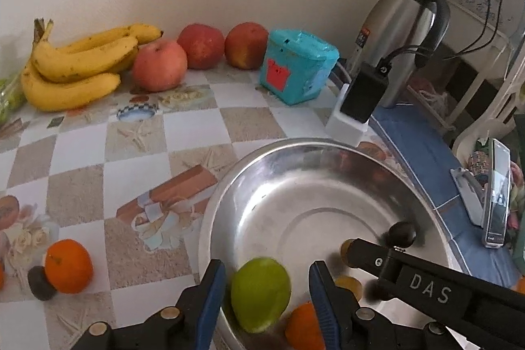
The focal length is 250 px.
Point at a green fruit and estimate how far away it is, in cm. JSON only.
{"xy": [261, 291], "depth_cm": 14.1}
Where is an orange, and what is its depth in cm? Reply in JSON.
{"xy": [68, 263], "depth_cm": 12.5}
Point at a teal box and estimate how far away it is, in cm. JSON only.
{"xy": [299, 62], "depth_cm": 26.5}
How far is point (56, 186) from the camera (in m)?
0.179
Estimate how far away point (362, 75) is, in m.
0.238
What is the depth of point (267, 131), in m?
0.277
